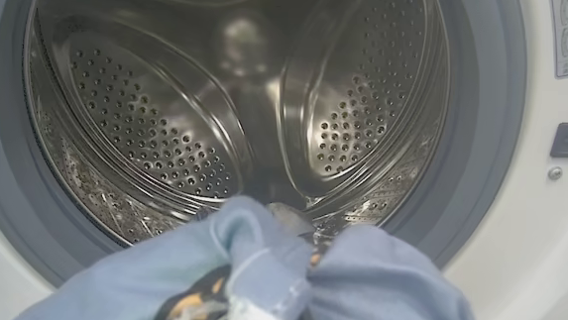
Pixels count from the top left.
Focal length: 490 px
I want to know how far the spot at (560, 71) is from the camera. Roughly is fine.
28 cm.
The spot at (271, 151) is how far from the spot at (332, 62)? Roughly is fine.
13 cm.
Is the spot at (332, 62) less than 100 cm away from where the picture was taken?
Yes.
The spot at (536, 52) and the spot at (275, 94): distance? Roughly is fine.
35 cm.
